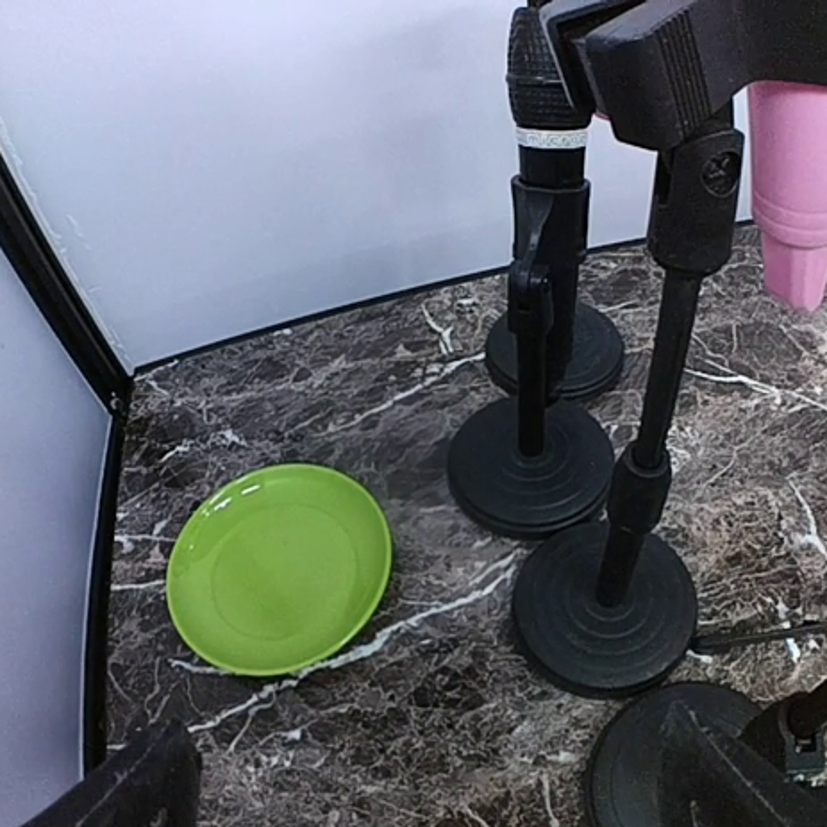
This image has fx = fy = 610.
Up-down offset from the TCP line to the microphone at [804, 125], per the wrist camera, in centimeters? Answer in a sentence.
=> Jog 10.8 centimeters up.
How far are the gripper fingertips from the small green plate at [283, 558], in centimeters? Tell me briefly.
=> About 30.3 centimeters from the small green plate at [283, 558].
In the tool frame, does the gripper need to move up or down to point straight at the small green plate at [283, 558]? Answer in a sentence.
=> To aim directly at the small green plate at [283, 558], the end effector must shift, in its own frame, down.
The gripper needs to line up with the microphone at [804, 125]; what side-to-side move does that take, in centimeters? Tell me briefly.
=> 9.2 centimeters right or so.
